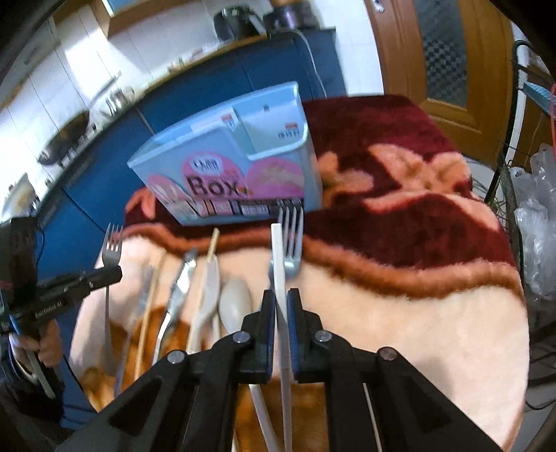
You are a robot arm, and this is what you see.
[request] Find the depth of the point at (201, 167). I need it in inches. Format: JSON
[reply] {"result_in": 6.6}
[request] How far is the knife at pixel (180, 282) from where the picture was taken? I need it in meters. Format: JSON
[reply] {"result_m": 0.193}
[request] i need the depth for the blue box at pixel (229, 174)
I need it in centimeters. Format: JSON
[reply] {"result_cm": 17.0}
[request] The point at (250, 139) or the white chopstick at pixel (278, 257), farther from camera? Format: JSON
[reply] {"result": "point at (250, 139)"}
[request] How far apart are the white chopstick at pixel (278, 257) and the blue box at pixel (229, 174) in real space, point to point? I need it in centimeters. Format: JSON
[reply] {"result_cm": 8.9}
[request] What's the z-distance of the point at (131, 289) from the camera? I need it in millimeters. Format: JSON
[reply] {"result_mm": 217}
